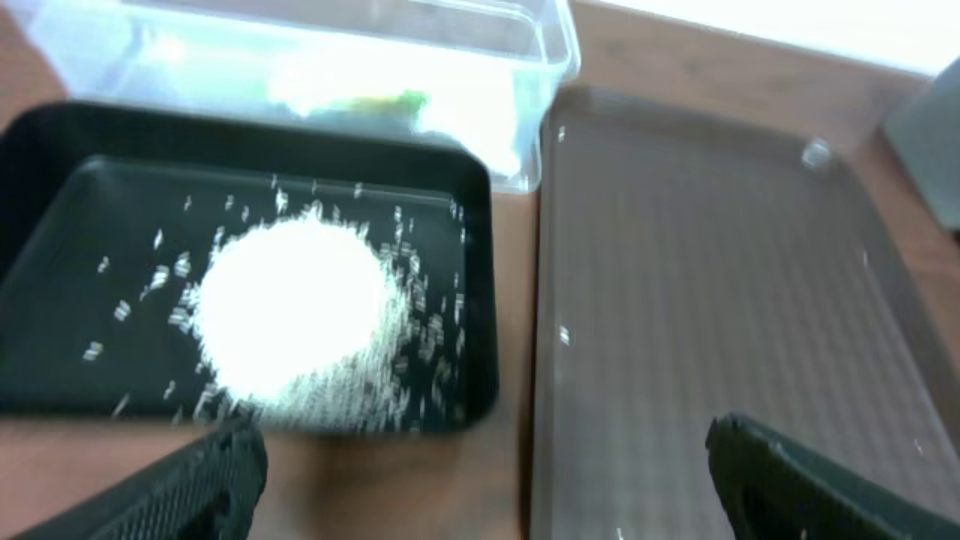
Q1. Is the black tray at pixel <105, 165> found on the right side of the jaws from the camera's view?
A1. No.

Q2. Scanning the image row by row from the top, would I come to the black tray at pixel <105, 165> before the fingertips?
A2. Yes.

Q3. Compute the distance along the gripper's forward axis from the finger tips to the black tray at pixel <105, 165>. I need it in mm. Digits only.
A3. 236

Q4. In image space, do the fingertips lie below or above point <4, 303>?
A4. Below.

